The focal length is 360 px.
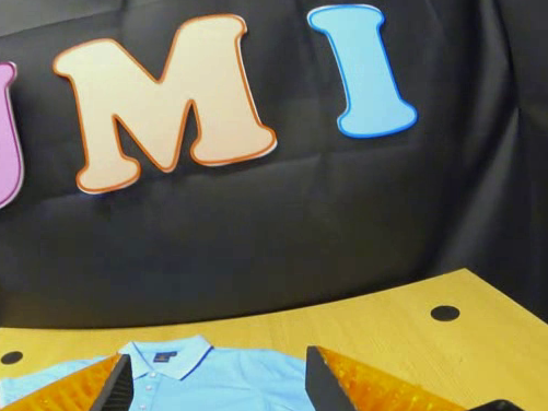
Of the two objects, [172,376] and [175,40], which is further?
[175,40]

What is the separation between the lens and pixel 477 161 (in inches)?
27.03

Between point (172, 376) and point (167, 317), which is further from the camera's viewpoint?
point (167, 317)

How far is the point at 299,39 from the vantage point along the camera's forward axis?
58.9 cm

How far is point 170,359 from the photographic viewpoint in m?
0.52

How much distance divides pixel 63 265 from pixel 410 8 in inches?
37.52

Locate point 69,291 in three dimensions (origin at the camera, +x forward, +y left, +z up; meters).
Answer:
(0.584, 0.395, -0.195)

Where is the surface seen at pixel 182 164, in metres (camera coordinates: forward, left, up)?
(0.570, 0.153, 0.079)

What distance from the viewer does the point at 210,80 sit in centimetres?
56.4

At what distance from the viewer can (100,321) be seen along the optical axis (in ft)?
2.02

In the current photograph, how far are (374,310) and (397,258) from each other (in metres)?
0.14

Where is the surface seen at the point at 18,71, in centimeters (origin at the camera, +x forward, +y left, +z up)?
(47.4, 46.0, 28.9)

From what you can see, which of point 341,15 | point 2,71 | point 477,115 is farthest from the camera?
point 477,115

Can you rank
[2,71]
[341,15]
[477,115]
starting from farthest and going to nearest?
[477,115]
[341,15]
[2,71]

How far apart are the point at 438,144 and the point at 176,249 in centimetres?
56.1

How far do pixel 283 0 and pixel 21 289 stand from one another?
84.8 cm

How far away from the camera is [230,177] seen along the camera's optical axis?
1.932 ft

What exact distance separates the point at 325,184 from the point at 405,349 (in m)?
0.35

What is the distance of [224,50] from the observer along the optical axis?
564mm

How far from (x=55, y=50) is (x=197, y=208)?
43.1 centimetres

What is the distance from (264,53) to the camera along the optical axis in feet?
1.90

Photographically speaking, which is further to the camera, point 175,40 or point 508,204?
point 508,204

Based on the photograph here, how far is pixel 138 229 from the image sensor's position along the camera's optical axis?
1.896 feet
